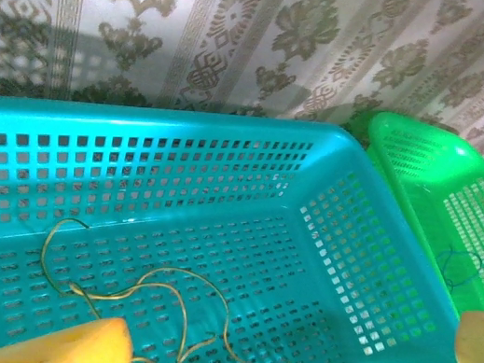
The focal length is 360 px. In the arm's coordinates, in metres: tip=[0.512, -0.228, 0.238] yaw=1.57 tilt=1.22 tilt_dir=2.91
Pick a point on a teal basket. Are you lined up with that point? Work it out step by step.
Teal basket: at (172, 163)
Spot straight below the gripper: below the image
Gap right in the image ≈ -0.024 m
Gap up in the image ≈ 0.175 m
Image right, in the arm's axes = (cos(yaw), sin(yaw)) = (cos(1.57), sin(1.57)) = (0.001, 1.000)
Image up, in the arm's axes = (-sin(yaw), cos(yaw)) = (-1.000, 0.001)
Move = gap right × image right + gap up × image up = -0.024 × (0.001, 1.000) + 0.175 × (-1.000, 0.001) = (-0.175, -0.024) m
Goal = tip + move = (0.512, -0.228) + (-0.175, -0.024) = (0.337, -0.252) m
Distance to move = √((-0.175)² + (-0.024)²) = 0.177 m
Lined up (within 0.02 m)? 0.177 ≥ 0.02, so no
